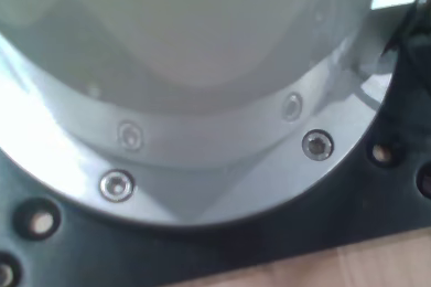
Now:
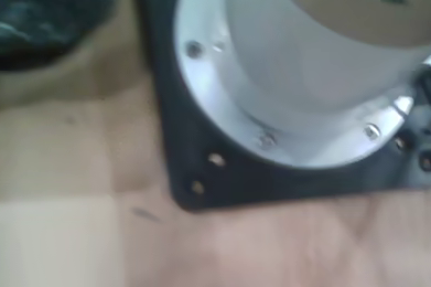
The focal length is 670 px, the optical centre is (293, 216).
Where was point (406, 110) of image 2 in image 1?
[380, 99]
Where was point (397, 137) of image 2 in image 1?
[373, 146]
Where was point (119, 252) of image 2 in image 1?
out of view
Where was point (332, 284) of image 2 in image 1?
out of view
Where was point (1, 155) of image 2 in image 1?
out of view
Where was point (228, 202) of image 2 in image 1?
out of view
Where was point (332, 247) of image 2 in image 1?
out of view
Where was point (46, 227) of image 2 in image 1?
out of view
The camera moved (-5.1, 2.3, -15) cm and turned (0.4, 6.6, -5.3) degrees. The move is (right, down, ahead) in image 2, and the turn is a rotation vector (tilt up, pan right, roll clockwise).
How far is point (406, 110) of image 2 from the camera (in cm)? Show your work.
Same point in image 1: (380, 99)
Lens distortion: small
With the camera's turn undone = (380, 99) rotated by (-0.4, -6.6, 5.3) degrees = (312, 110)
Parallax in x = 312 − 406 = -94 px
Pixels from centre = 312 − 293 = 19 px
Depth = (focal length × move right − pixels from centre × move ahead) ÷ parallax = (670 × (-5.1) − 19 × (-15)) ÷ (-94) = (-3417 − (-285)) ÷ (-94) = -3132 ÷ (-94) = 33.3 cm
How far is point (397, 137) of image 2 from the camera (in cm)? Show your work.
Same point in image 1: (373, 146)
Lens distortion: small
With the camera's turn undone = (373, 146) rotated by (-0.4, -6.6, 5.3) degrees = (301, 155)
Parallax in x = 301 − 397 = -96 px
Pixels from centre = 301 − 293 = 8 px
Depth = (focal length × move right − pixels from centre × move ahead) ÷ parallax = (670 × (-5.1) − 8 × (-15)) ÷ (-96) = (-3417 − (-120)) ÷ (-96) = -3297 ÷ (-96) = 34.3 cm
